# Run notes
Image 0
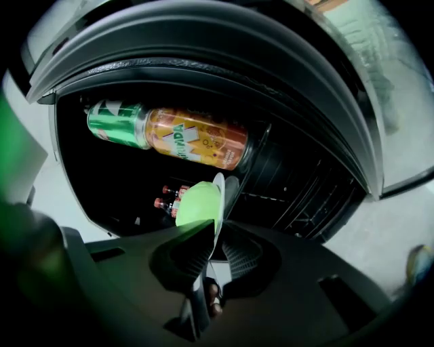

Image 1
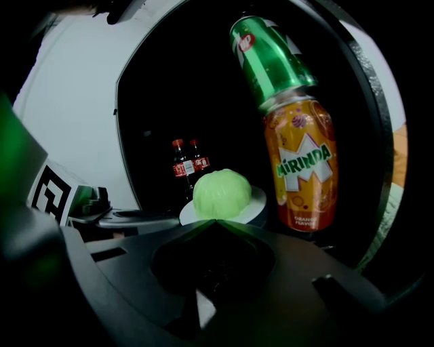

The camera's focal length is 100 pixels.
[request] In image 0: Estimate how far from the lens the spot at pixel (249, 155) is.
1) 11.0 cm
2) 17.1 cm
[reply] 1
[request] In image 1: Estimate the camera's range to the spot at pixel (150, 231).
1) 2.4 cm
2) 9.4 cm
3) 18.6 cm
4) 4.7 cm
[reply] 2
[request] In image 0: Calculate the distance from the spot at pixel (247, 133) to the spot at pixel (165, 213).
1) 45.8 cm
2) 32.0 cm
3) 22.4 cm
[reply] 2
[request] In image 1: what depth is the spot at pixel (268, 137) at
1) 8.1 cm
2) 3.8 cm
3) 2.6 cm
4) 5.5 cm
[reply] 1
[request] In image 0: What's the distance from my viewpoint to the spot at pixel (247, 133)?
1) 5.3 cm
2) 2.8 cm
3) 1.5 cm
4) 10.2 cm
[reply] 4
